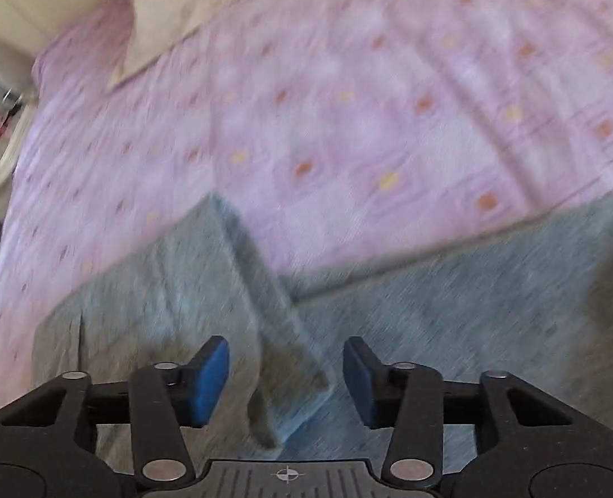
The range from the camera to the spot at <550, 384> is 12.0 centimeters.
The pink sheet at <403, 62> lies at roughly 25.2 centimeters from the camera.
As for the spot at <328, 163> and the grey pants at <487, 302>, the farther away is the spot at <328, 163>.
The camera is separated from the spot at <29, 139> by 63.8 centimeters.
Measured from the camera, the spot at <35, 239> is 40.9 centimeters away.
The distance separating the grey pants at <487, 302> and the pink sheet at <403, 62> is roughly 17.9 centimeters.
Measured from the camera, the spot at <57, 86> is 69.6 centimeters away.
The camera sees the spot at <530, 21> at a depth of 22.0 centimeters.
